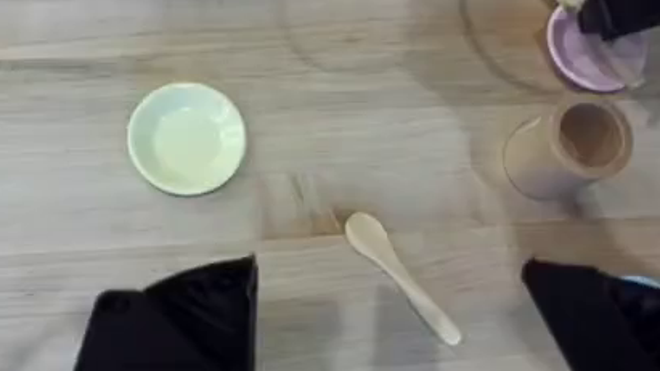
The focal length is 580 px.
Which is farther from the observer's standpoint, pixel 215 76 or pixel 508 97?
pixel 508 97

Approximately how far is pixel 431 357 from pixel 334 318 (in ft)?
0.232

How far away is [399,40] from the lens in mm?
459

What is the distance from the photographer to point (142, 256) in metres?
0.375

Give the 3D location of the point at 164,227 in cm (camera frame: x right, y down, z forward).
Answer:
(-11.1, 2.8, 38.3)

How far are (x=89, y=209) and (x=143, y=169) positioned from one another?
4.6 cm

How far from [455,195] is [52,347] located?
0.295m

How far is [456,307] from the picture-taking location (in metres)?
0.414

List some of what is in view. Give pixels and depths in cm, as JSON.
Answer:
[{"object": "container", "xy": [569, 148], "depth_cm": 43.3}, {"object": "wooden spoon", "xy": [402, 275], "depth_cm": 40.6}, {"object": "pale yellow-green plate", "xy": [187, 140], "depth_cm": 39.8}]

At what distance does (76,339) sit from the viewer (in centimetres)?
35.0

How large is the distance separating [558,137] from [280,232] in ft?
0.619

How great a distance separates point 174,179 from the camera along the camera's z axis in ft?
1.273

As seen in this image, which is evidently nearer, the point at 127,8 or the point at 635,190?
the point at 127,8

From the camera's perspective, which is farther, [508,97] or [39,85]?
[508,97]

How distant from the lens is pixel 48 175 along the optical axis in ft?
1.230

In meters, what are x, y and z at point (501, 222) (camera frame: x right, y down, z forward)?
(0.122, 0.027, 0.438)

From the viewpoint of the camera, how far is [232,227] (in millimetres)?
393

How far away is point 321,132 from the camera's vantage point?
42.7 cm
